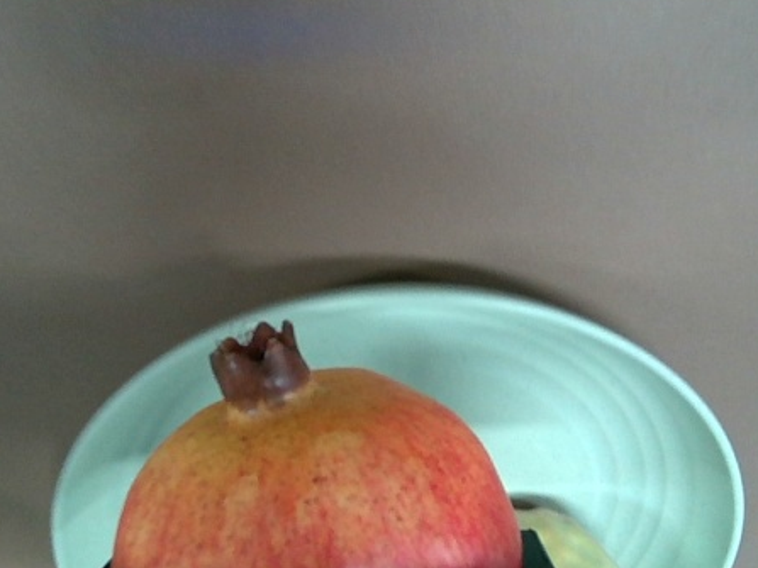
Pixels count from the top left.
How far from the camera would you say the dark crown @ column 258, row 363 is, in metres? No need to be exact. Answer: 0.12 m.
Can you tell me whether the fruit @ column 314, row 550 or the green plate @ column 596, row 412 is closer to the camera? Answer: The fruit.
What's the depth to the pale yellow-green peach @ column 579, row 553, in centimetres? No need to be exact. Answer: 22 cm.
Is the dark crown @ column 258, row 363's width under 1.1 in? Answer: Yes.
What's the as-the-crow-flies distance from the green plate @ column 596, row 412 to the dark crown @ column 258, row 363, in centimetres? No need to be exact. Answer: 13 cm.
